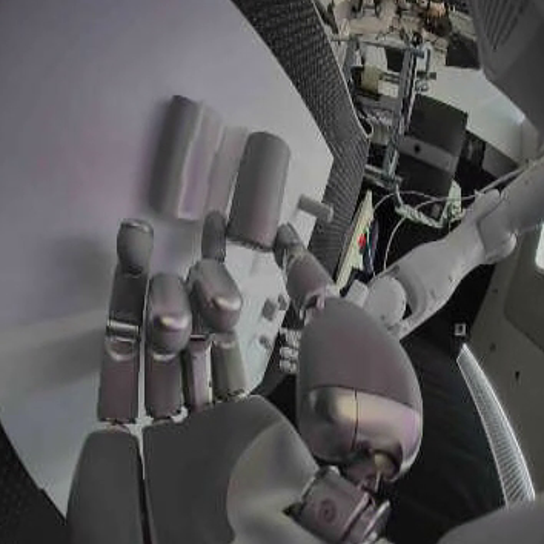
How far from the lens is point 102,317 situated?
0.317 feet

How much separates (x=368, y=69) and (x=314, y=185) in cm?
118.3

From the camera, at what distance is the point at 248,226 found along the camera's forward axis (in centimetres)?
12.9

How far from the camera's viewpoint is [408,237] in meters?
1.865

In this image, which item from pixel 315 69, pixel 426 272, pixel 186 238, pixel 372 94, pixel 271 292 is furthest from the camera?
pixel 372 94

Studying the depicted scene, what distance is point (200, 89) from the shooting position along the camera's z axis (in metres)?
0.104

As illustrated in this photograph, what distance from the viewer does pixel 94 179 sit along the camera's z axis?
73 millimetres

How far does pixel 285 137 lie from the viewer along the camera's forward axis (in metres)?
0.194

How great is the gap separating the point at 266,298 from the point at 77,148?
24.9cm

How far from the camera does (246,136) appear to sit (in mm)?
129

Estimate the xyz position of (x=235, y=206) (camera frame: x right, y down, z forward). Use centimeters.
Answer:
(-2.3, -3.5, 13.2)

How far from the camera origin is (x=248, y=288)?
0.233 m

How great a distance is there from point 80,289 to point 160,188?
0.213 feet

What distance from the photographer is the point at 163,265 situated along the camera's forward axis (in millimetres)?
127

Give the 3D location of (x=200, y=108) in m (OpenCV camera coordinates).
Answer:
(-0.037, -0.073, 0.096)

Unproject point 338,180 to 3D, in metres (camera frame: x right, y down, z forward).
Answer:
(0.136, -0.146, 0.391)

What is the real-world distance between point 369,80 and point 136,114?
1.342 meters

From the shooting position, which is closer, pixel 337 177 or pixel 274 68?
pixel 274 68

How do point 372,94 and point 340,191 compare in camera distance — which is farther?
point 372,94

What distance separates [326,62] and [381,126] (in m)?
1.578

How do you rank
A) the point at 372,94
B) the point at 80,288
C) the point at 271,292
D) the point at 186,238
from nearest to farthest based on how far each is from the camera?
the point at 80,288, the point at 186,238, the point at 271,292, the point at 372,94

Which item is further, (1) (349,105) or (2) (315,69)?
(1) (349,105)
